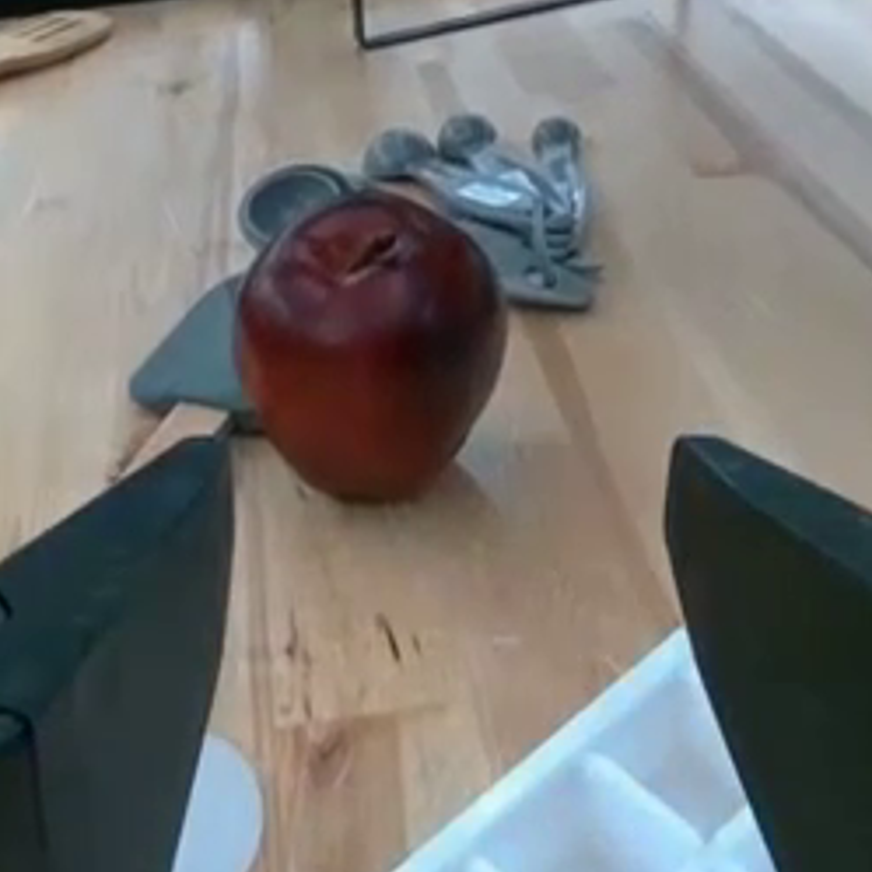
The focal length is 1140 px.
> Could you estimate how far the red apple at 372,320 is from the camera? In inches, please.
10.2 in
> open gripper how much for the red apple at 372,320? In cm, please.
6.3 cm
